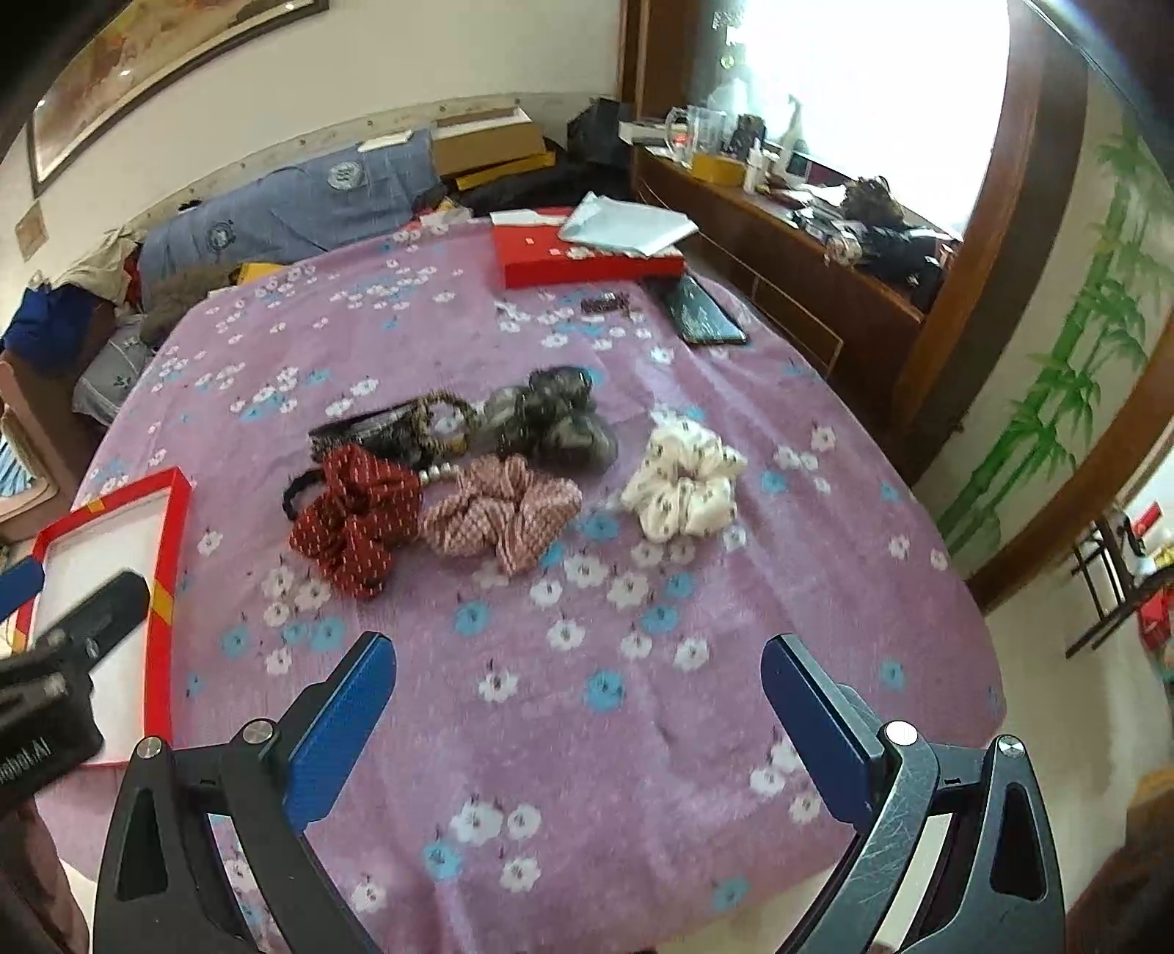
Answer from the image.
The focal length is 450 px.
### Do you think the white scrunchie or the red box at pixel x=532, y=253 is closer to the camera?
the white scrunchie

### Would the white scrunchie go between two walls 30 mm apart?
no

